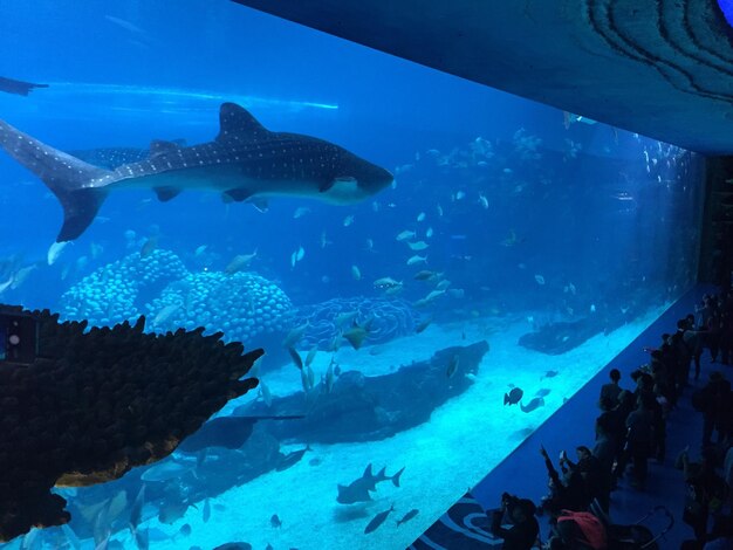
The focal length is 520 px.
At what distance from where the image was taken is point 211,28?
27.7 metres

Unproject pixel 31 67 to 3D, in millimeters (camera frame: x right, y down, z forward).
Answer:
(-21861, -13544, 33844)

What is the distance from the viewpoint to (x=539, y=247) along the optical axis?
2816cm

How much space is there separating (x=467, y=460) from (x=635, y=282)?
15678mm

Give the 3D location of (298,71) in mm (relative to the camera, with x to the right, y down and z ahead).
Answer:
(-5927, -17578, 44938)

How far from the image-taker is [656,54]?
477 cm

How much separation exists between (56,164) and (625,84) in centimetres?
609

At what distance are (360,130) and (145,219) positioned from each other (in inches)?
1080

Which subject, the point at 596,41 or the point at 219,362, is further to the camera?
the point at 596,41

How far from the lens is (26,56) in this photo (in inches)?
1233

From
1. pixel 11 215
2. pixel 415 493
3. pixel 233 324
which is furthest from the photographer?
pixel 11 215

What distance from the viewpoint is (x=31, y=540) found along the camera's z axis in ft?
17.1

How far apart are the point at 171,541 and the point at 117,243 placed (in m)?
45.3

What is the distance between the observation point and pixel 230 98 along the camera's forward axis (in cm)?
4534

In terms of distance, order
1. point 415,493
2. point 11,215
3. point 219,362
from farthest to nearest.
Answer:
1. point 11,215
2. point 415,493
3. point 219,362

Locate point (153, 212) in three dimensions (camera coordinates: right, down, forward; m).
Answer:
(-20.79, -6.13, 50.81)

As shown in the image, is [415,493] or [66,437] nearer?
[66,437]

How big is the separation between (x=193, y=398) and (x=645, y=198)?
2066cm

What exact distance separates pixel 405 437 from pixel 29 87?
29.6 feet

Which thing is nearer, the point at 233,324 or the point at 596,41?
the point at 596,41

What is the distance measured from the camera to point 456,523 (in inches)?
209

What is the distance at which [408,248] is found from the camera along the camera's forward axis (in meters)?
30.7

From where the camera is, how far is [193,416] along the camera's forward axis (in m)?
2.20
